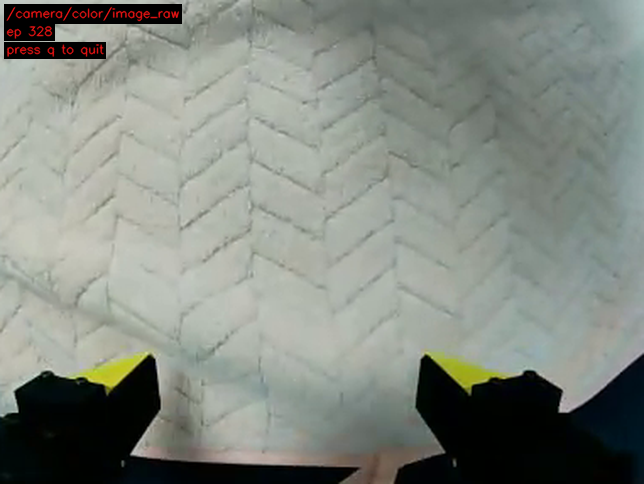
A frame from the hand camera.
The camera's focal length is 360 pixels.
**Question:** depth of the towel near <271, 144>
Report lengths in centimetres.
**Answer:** 11.6cm

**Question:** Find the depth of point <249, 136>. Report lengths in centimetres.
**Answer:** 11.5cm

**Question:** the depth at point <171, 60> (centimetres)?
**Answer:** 11.2cm

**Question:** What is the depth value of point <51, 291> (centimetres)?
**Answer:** 10.3cm

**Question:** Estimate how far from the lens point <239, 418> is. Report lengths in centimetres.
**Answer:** 11.1cm

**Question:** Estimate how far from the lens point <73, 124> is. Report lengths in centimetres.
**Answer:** 10.7cm

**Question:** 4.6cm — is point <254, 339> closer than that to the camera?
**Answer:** no

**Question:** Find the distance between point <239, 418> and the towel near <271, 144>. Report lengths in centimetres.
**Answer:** 9.5cm

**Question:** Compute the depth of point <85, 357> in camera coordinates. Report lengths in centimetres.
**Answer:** 10.5cm

